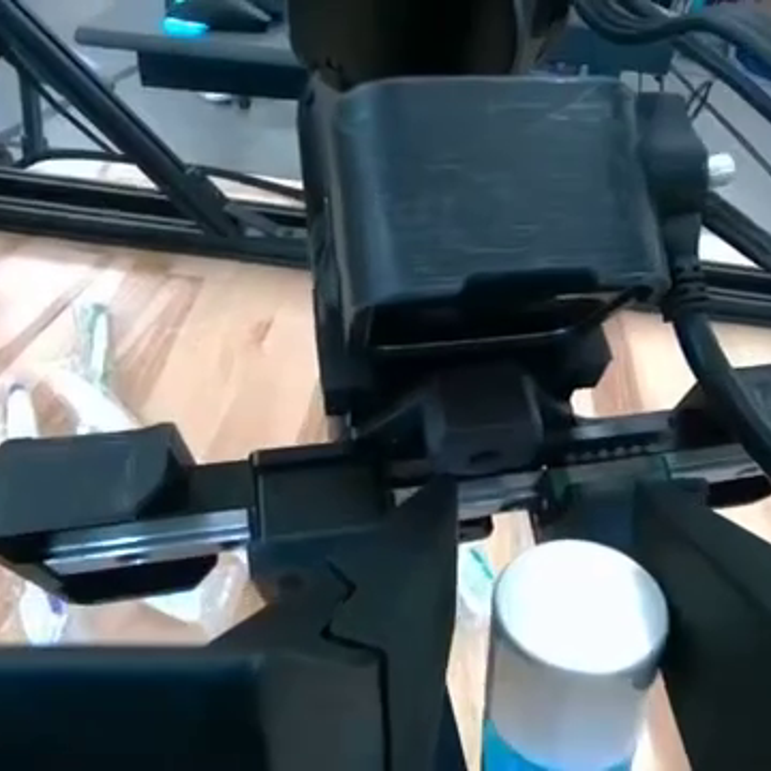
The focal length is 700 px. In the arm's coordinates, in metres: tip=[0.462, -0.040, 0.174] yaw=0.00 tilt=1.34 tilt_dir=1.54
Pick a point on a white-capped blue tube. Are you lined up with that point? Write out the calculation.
White-capped blue tube: at (581, 617)
Going straight down, the gripper lands: below the picture
Gap right in the picture ≈ 0.001 m
Gap up in the picture ≈ -0.025 m, after correcting for the viewing angle (in raw pixels, the point is above the landing spot)
Picture right, in the arm's axes = (cos(yaw), sin(yaw)) = (cos(0.00), sin(0.00)) = (1.000, 0.000)
Picture up, in the arm's axes = (-sin(yaw), cos(yaw)) = (0.000, 1.000)
Move = gap right × picture right + gap up × picture up = 0.001 × (1.000, 0.000) + (-0.025) × (0.000, 1.000) = (0.001, -0.025) m
Goal = tip + move = (0.462, -0.040) + (0.001, -0.025) = (0.463, -0.065) m
Distance to move = √(0.001² + (-0.025)²) = 0.025 m
Lined up (within 0.02 m)? 0.025 ≥ 0.02, so no
